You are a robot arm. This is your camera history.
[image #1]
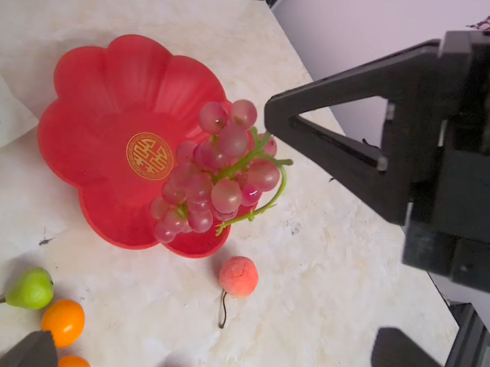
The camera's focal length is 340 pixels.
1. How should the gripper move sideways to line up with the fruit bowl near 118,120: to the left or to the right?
left
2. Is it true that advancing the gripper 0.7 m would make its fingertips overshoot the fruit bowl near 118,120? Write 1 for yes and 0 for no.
1
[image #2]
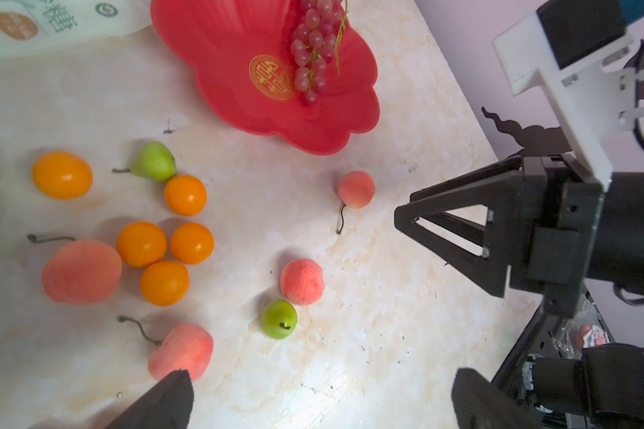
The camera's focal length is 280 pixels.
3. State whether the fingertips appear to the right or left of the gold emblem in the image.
right
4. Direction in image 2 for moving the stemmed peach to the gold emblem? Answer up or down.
up
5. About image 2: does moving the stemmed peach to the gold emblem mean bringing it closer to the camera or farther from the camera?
farther
